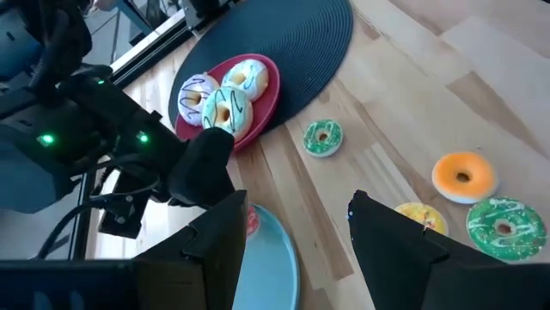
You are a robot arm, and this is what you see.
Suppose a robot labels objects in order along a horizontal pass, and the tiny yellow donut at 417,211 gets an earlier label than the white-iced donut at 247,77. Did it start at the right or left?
right
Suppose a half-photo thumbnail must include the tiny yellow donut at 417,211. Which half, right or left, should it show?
right
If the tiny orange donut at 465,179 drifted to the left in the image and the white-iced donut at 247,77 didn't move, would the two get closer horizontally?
yes
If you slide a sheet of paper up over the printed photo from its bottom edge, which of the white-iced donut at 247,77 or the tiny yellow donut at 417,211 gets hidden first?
the tiny yellow donut
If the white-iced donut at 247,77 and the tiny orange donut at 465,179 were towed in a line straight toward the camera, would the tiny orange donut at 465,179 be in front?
yes
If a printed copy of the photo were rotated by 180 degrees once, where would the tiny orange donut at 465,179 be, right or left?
left
